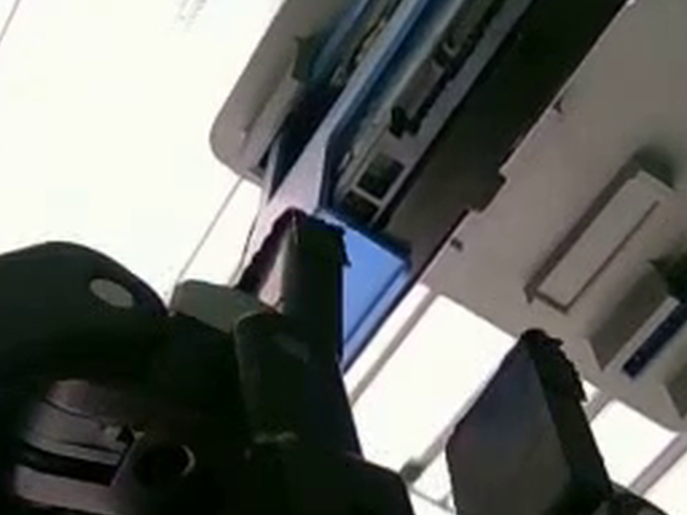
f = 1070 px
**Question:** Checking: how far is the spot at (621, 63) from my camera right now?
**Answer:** 33.4 centimetres

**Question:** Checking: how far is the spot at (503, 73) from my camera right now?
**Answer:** 18.7 centimetres

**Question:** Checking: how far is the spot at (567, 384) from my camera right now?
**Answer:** 14.8 centimetres

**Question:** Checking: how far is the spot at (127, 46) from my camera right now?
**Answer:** 34.6 centimetres

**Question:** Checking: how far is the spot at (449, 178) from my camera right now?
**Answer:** 19.5 centimetres

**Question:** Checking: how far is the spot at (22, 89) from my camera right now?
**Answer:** 35.3 centimetres

